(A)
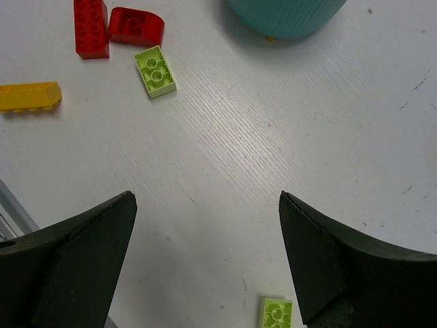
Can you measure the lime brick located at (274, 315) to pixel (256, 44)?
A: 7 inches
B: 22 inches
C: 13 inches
C
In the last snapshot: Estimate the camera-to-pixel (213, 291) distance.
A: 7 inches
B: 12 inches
B
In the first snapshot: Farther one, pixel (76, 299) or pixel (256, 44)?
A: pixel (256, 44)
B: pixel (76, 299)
A
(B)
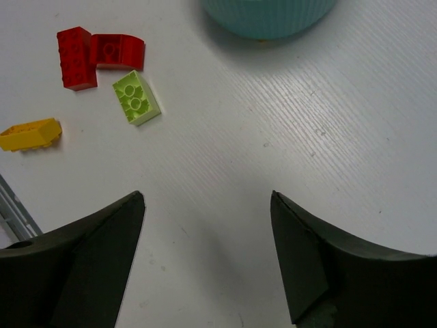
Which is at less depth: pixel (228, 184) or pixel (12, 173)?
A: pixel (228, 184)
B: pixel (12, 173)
A
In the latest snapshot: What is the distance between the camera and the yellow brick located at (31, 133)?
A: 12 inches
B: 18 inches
A
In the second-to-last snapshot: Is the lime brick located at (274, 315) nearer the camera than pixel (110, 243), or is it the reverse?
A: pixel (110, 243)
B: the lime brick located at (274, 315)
A
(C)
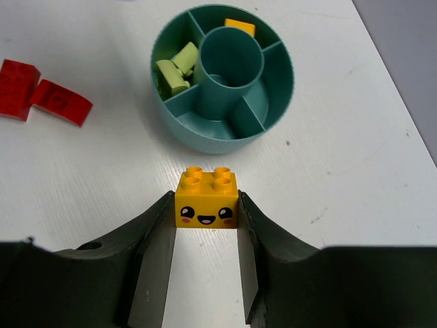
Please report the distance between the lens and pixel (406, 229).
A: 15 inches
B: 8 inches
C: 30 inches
A
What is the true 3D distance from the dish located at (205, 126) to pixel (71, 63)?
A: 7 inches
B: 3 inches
A
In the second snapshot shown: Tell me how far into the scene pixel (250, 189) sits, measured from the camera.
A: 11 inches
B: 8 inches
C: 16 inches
A
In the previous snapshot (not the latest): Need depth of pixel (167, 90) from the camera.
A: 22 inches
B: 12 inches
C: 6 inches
B
